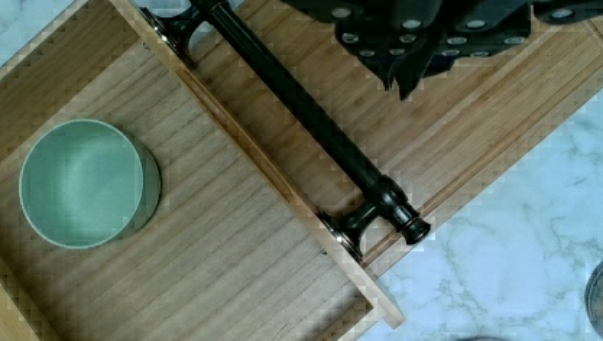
Q1. How far does the pale green bowl at (86, 184) lie from the point of view of this shot?
a: 0.918 m
b: 0.435 m
A1. b

Q2. Which is the more faraway one, the slim black bar handle at (307, 116) or the spot at pixel (360, 67)?
a: the slim black bar handle at (307, 116)
b: the spot at pixel (360, 67)
A2. b

Q3. distance camera the spot at pixel (110, 299)
a: 0.688 m
b: 0.429 m
A3. b

Q4. The slim black bar handle at (307, 116) and the spot at pixel (360, 67): distance?
a: 0.942 m
b: 0.107 m
c: 0.220 m
d: 0.456 m
A4. b

Q5. Depth reading at the spot at pixel (109, 127)?
a: 0.630 m
b: 0.398 m
A5. b

